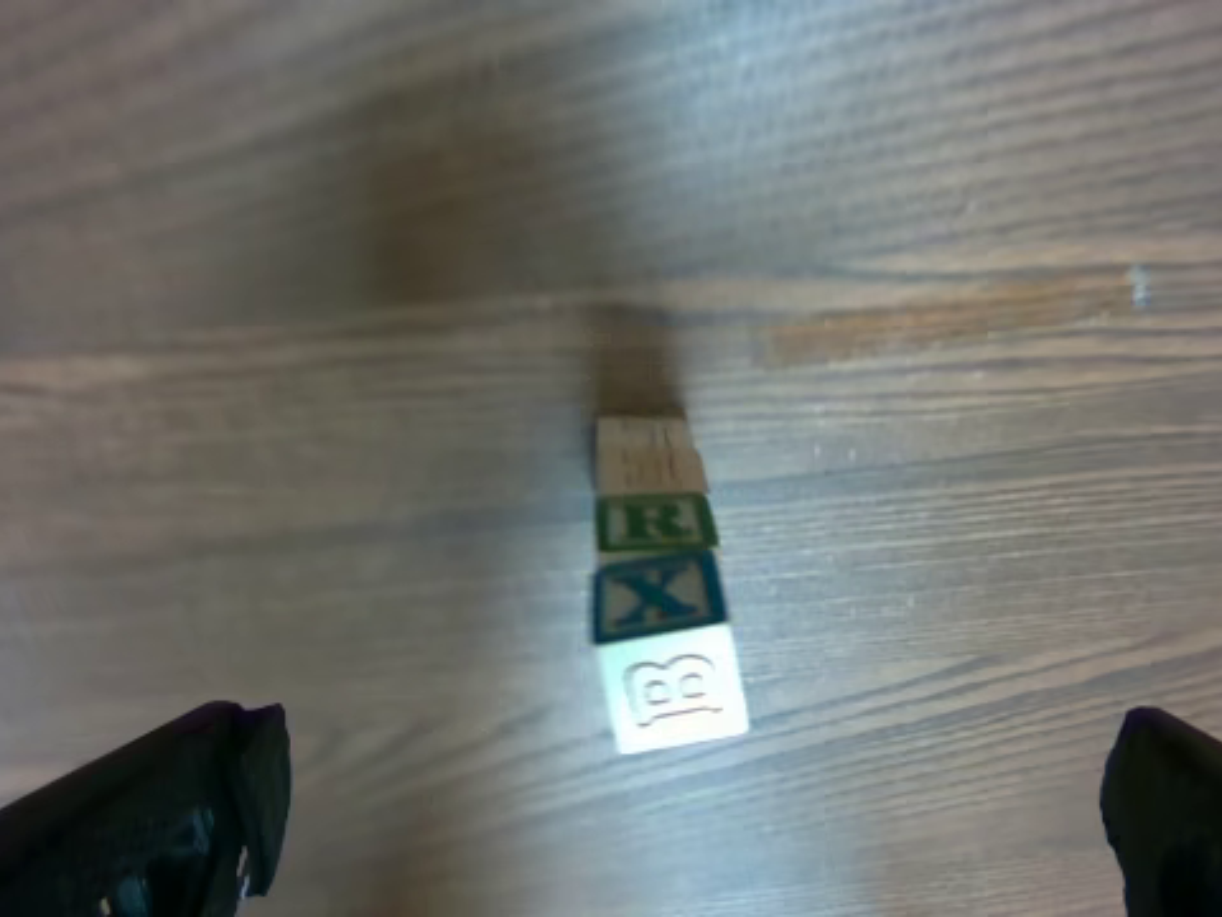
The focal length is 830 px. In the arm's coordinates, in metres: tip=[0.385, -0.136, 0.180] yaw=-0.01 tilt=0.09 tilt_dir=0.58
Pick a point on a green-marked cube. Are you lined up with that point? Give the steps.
Green-marked cube: at (658, 520)
Spot straight below the gripper: (619, 337)
Offset right in the image ≈ 0.007 m
Offset up in the image ≈ -0.028 m
Image right, in the arm's axes = (cos(yaw), sin(yaw)) = (cos(-0.01), sin(-0.01)) = (1.000, -0.010)
Image up, in the arm's axes = (-sin(yaw), cos(yaw)) = (0.010, 1.000)
Move = offset right × image right + offset up × image up = 0.007 × (1.000, -0.010) + (-0.028) × (0.010, 1.000) = (0.007, -0.028) m
Goal = tip + move = (0.385, -0.136) + (0.007, -0.028) = (0.392, -0.164) m
Distance to move = √(0.007² + (-0.028)²) = 0.029 m
Lined up (within 0.02 m)? 0.029 ≥ 0.02, so no
